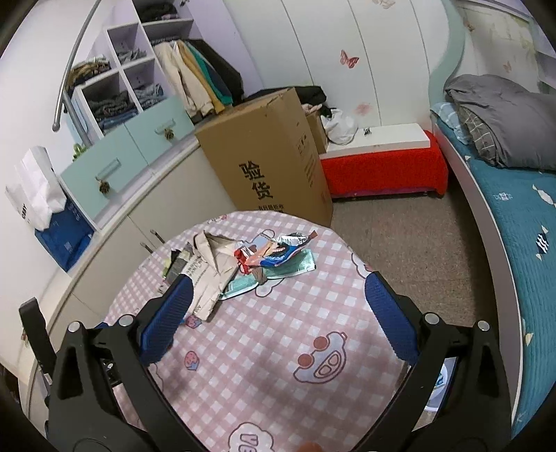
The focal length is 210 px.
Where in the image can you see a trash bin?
(440, 386)

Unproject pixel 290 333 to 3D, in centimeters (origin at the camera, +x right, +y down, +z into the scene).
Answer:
(1.3, 13.8, 22.1)

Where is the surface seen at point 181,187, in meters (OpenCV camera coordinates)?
(-0.450, -0.121, 0.913)

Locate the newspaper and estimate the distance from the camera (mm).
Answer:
(209, 268), 319 mm

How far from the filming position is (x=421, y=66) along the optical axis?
2.869ft

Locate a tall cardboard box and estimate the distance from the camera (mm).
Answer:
[271, 163], 940 mm

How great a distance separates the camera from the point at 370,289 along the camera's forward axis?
4.09 inches

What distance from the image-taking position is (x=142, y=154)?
2.650ft

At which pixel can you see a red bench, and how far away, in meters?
(382, 167), 1.120 meters

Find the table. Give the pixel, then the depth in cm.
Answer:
(278, 365), 19.4 cm

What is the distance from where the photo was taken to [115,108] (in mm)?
659

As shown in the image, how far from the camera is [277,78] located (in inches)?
49.86

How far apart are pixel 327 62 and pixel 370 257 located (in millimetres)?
1215

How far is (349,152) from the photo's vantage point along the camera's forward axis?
118.2cm

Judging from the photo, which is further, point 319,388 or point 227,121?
point 227,121

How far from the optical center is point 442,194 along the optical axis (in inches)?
42.24

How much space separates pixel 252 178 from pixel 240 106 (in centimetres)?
39.5

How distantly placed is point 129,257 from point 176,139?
0.632 m

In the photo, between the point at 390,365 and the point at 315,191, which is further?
the point at 315,191

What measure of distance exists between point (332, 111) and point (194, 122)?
846 millimetres

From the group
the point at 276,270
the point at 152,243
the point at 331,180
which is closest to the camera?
the point at 276,270

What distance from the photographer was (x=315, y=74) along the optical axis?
1.185 m

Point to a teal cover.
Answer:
(521, 223)
